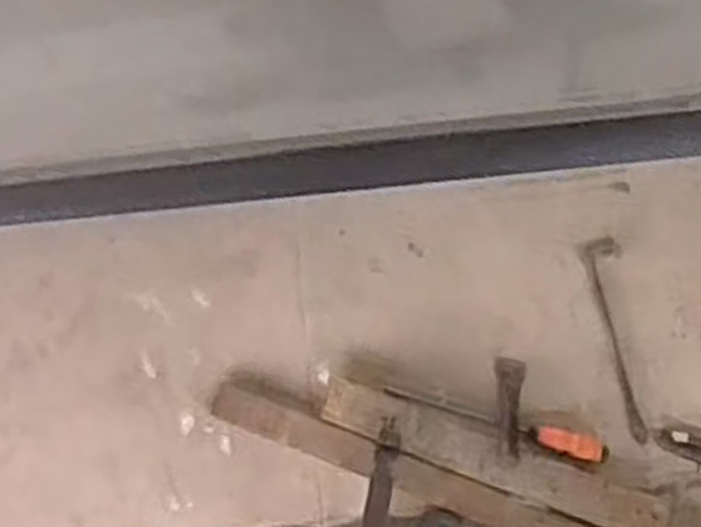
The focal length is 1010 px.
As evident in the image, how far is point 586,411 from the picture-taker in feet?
4.212

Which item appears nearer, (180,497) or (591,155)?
(591,155)

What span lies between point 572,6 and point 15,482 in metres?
0.916

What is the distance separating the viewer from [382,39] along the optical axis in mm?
1253

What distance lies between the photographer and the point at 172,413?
4.332ft

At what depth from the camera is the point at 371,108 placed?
1.293 m

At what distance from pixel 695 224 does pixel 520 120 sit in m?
0.480

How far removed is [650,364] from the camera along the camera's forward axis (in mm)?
1315

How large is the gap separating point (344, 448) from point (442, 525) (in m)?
0.157

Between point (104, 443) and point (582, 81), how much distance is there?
770 millimetres

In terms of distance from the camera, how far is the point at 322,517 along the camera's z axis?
129.7 cm

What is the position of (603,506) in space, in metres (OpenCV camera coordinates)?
(0.321, 0.307, 1.273)

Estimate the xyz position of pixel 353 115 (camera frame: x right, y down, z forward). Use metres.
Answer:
(0.004, -0.191, 1.289)

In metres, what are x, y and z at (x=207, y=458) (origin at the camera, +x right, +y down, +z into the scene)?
(-0.178, 0.244, 1.311)

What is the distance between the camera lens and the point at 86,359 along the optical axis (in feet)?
4.359

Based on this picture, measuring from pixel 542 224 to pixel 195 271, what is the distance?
458 mm

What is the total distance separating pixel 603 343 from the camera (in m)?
1.314

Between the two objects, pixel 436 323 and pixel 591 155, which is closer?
pixel 591 155

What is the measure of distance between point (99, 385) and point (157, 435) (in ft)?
0.319

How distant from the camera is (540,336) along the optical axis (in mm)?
1307
